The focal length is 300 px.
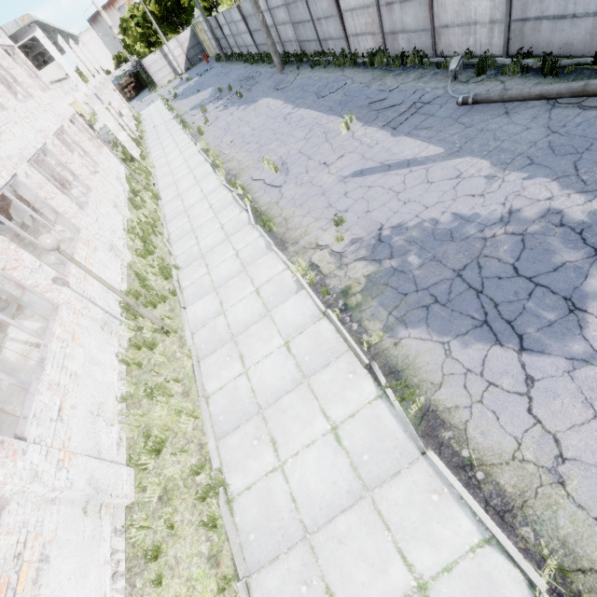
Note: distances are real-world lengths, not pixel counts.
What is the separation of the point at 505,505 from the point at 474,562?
27.6 inches

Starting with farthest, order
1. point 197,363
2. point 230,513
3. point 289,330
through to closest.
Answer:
point 197,363, point 289,330, point 230,513

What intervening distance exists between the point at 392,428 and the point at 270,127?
14.7 metres

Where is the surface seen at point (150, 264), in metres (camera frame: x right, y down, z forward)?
(-5.17, -1.19, 10.43)

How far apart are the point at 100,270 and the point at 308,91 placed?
43.4 feet

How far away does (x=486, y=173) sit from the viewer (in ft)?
22.0

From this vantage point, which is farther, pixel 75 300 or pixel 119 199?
pixel 119 199

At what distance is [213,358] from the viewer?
266 inches

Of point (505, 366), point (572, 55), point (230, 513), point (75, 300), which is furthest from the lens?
point (572, 55)

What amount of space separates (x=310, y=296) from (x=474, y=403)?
3.62 metres

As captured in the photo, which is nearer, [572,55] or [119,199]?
[572,55]

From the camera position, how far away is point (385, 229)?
6.98 m

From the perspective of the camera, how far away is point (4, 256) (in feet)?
20.6

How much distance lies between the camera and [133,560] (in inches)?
189

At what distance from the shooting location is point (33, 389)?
5.38 metres

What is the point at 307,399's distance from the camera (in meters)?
5.23

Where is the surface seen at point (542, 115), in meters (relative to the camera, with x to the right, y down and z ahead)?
(5.82, -4.37, 7.12)

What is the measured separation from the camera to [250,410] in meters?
5.55

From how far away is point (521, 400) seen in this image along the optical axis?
13.0ft

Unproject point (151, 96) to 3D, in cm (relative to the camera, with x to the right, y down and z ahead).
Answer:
(-2150, -2956, 4369)

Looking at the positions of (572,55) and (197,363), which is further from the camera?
(572,55)

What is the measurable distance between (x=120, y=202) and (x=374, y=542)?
17.7m

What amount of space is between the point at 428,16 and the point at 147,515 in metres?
16.7
